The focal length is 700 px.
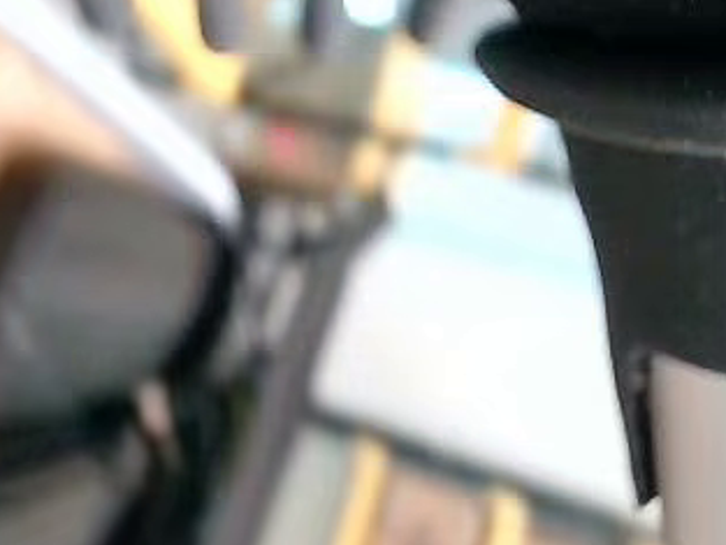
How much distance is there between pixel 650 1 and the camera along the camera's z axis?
0.212ft

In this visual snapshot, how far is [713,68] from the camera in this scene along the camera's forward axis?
0.06 meters

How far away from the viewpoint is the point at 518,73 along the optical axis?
0.07 m

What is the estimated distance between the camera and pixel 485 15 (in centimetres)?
9.7

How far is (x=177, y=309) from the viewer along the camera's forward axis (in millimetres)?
464

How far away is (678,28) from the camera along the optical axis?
0.210ft

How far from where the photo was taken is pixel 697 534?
87mm

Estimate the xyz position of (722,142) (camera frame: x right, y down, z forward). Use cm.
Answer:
(2.9, -1.1, 6.2)

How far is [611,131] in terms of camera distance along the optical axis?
69mm

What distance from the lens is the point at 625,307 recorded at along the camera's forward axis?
82 mm
